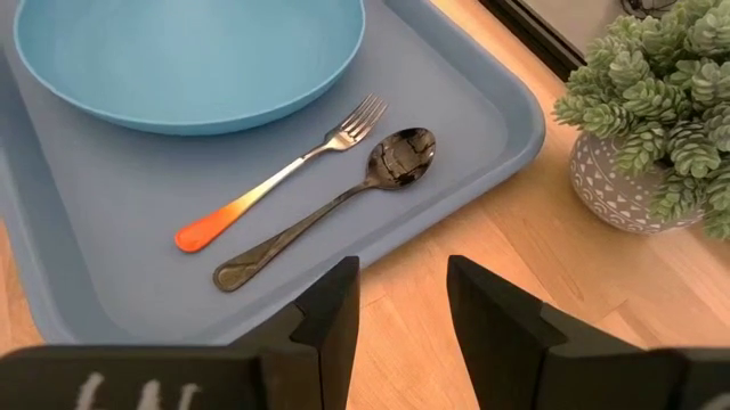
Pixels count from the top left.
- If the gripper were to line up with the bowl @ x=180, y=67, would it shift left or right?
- Left.
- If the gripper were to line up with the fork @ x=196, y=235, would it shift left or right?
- Left.
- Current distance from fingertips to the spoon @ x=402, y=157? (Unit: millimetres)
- Distance is 150mm.
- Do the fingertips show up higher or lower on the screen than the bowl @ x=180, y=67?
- In the 2D image, the fingertips appear lower than the bowl @ x=180, y=67.
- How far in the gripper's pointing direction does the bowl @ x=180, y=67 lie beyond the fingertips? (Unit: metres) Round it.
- I'd say 0.21m.
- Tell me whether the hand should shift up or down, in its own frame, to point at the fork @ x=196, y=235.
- Go down.
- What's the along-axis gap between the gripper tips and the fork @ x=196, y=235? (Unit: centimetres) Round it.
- Roughly 10cm.
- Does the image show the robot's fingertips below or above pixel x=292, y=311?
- The robot's fingertips appear above pixel x=292, y=311 in the image.
